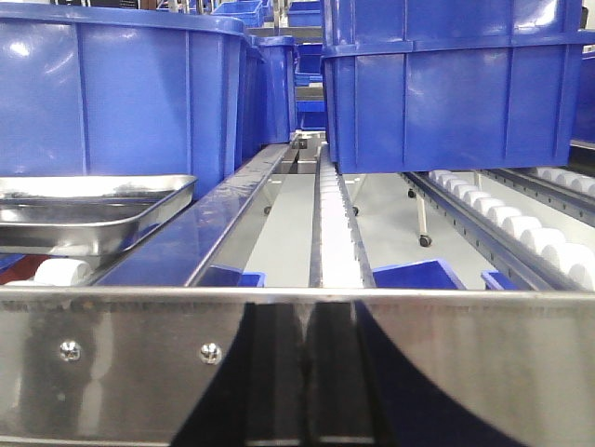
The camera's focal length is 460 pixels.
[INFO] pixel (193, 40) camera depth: 43.8cm
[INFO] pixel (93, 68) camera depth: 43.3cm
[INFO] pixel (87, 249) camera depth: 28.9cm
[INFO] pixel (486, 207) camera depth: 50.0cm
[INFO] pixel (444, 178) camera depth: 65.8cm
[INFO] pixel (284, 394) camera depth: 7.8cm
